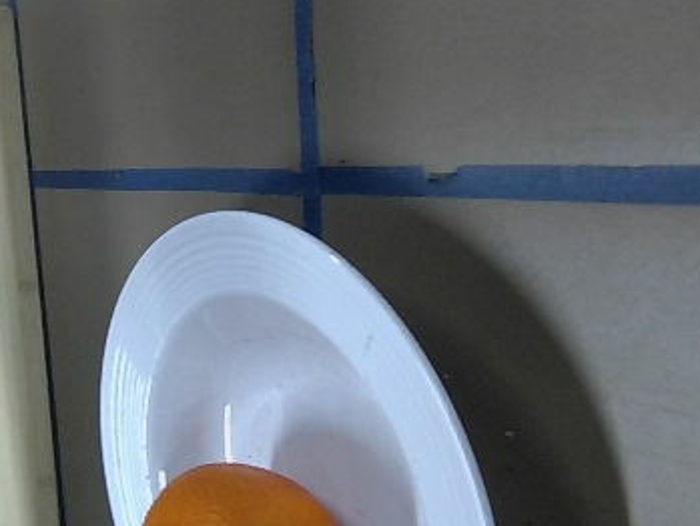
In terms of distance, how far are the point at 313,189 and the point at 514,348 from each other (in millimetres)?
100

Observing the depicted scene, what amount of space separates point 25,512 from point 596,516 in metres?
0.39

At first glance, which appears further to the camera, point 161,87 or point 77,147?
point 77,147

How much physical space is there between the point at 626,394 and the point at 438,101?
0.10m

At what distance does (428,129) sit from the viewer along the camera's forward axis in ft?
0.97

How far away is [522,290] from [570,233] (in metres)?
0.02

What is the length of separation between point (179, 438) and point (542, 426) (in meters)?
0.17

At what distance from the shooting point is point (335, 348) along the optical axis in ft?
0.98

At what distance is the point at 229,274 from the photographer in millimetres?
331

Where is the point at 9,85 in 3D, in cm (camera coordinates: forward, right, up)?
(50.3, -18.7, 9.7)

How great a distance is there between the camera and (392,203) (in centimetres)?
31.1

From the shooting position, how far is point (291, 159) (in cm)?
34.7

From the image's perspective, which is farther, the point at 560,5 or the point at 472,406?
the point at 472,406

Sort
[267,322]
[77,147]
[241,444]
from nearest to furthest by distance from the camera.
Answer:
[267,322]
[241,444]
[77,147]

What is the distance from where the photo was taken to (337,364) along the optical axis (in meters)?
0.32

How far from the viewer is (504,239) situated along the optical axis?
0.28 m

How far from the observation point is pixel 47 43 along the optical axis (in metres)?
0.48

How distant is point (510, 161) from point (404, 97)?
46mm

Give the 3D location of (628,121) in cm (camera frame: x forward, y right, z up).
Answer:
(24.7, 7.1, 3.6)

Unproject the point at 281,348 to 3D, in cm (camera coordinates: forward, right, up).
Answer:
(34.4, -2.5, -3.2)

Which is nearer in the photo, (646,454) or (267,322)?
(646,454)

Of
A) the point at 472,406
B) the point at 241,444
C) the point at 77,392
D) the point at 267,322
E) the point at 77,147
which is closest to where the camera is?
the point at 472,406

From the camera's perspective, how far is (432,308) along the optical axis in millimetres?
304
